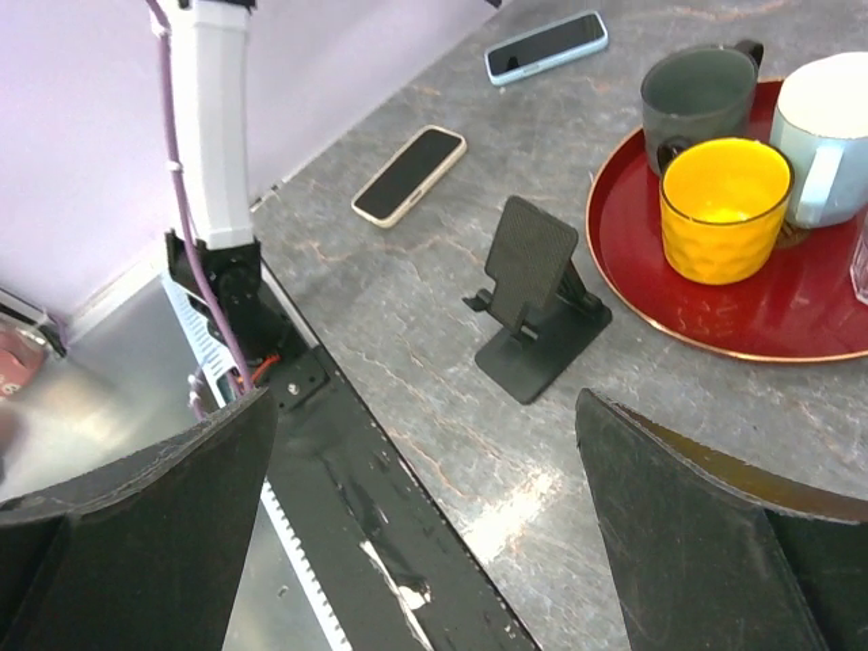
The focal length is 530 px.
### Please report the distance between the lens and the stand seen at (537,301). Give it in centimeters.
approximately 38.7 cm

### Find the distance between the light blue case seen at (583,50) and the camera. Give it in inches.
approximately 25.6 in

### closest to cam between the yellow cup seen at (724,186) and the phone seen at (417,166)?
the yellow cup

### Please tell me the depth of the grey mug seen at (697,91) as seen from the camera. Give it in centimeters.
approximately 48.6 cm

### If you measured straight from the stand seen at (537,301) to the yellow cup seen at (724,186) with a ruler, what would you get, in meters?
approximately 0.200 m

